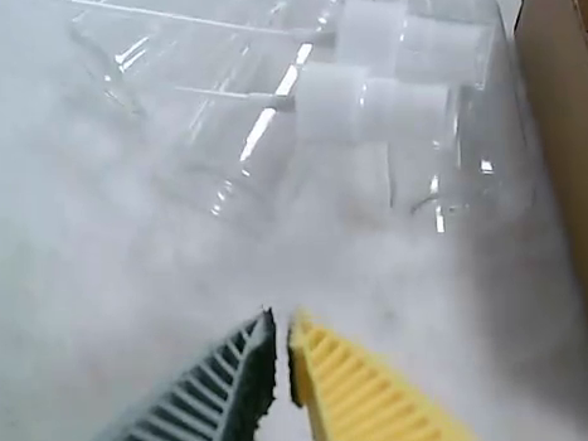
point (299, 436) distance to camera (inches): 6.6
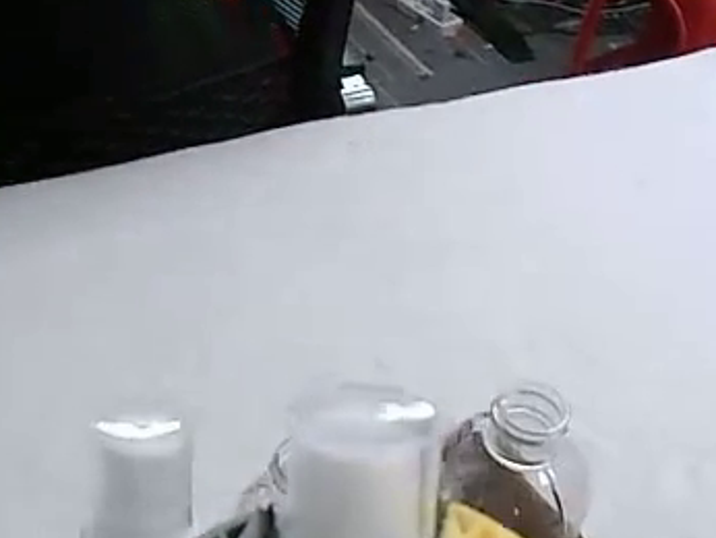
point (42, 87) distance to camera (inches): 22.8
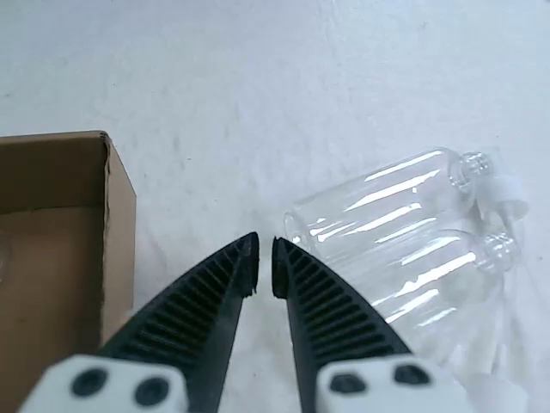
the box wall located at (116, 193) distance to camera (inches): 6.9
